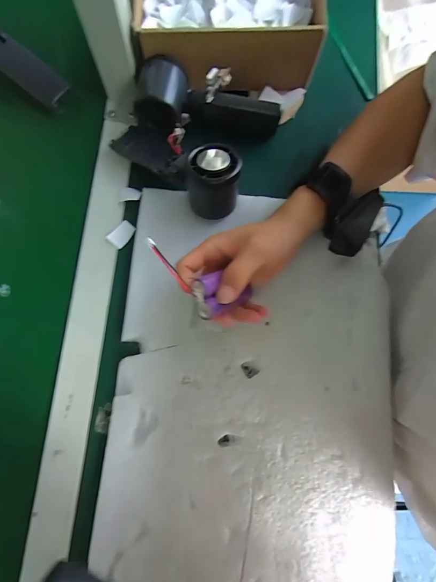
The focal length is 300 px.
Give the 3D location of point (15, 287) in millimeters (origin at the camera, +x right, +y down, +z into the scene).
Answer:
(-376, -1, 543)

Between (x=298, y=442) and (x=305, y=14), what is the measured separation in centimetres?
48.2

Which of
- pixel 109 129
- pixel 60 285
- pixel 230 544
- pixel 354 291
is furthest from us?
pixel 60 285

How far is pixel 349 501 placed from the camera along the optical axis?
0.283m

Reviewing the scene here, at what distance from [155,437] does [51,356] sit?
408mm

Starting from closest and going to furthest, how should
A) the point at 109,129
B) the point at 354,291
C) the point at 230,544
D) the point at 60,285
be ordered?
1. the point at 230,544
2. the point at 354,291
3. the point at 109,129
4. the point at 60,285

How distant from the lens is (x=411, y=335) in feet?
0.973

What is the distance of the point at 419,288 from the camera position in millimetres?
297

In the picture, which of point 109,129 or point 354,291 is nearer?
point 354,291

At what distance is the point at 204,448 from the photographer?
0.955 feet

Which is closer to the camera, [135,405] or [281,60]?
[135,405]

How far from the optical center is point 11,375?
54.6cm

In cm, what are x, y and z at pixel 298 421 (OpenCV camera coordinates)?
(8.0, 13.4, 29.9)

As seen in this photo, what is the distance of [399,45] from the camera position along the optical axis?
92.4cm

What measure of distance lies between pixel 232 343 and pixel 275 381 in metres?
0.059

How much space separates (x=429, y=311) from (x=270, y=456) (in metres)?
0.198

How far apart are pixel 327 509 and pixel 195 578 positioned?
13.8 cm

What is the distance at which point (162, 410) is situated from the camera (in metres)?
0.294

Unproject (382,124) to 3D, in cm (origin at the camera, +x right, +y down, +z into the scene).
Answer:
(16.1, -16.0, 32.0)

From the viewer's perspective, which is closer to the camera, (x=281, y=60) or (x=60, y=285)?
(x=281, y=60)

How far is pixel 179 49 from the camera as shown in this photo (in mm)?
349

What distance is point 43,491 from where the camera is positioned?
10.94 inches

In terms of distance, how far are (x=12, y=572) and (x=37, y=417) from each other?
0.228 meters
